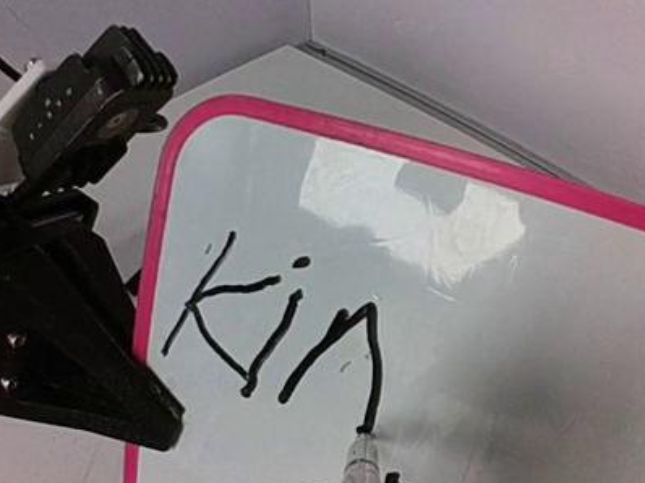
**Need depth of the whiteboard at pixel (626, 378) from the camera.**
12.2 cm

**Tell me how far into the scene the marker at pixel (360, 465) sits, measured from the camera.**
12.1 cm

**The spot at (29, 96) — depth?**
15.5 cm

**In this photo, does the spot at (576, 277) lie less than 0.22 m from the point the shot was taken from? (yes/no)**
Yes

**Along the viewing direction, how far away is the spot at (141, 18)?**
55.5 cm

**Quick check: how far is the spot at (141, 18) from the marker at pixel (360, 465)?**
56.3 cm

